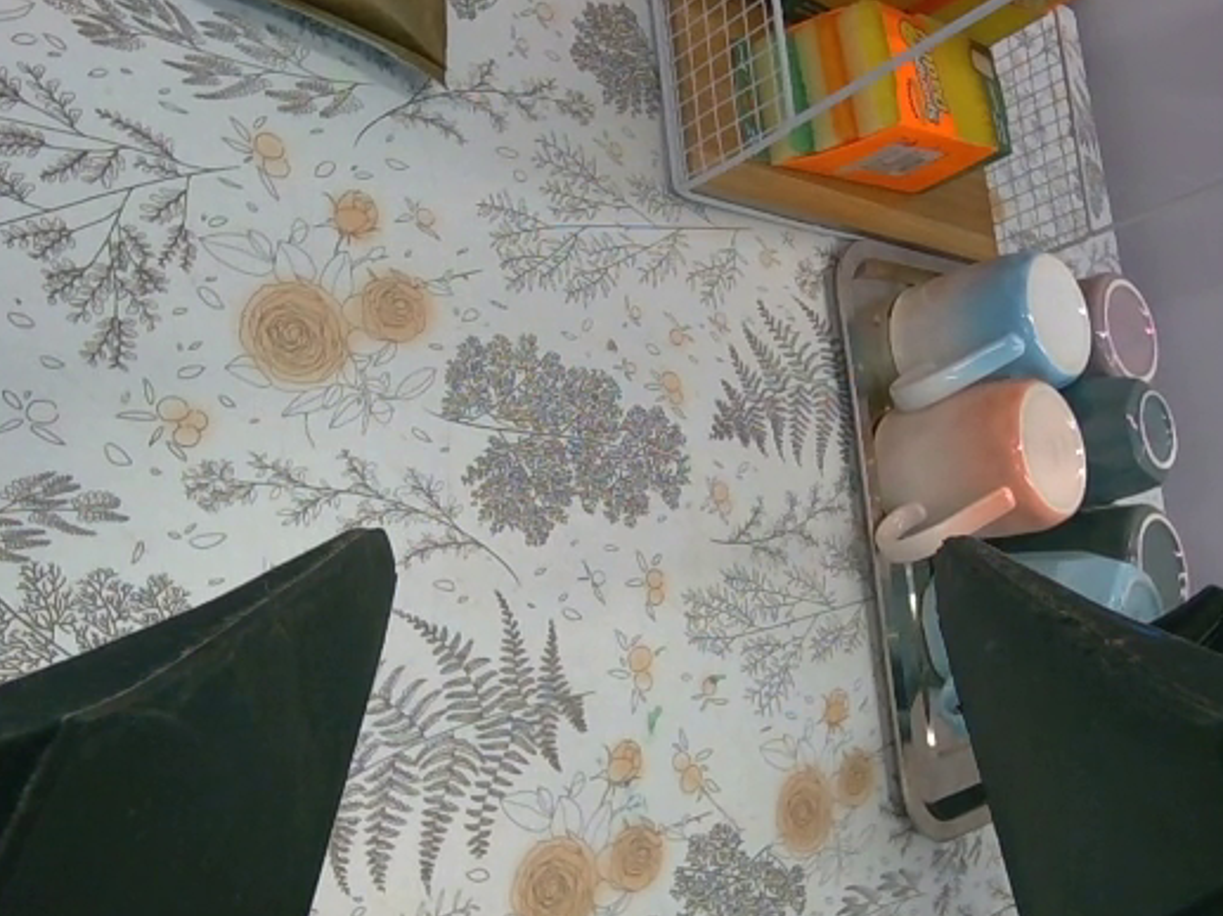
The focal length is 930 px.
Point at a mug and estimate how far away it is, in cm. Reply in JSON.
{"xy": [1011, 313], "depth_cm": 51.1}
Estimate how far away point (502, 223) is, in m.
0.405
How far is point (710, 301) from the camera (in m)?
0.479
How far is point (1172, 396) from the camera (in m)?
0.820
